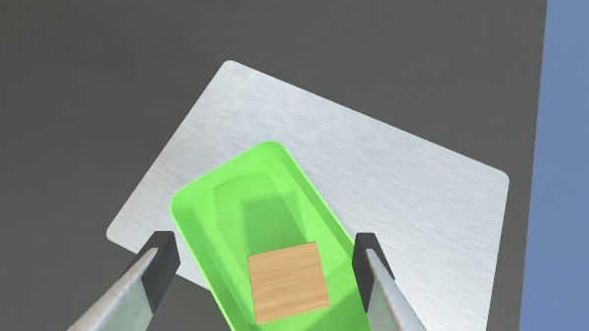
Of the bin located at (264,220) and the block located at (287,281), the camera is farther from the bin.
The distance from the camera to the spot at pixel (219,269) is 26.9 centimeters.
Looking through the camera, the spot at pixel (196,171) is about 30.8 centimeters away.
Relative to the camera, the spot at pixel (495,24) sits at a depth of 41.5 centimeters.
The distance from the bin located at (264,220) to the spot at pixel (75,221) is 20.7 centimeters.
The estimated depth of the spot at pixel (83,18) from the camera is 38.4 centimeters.
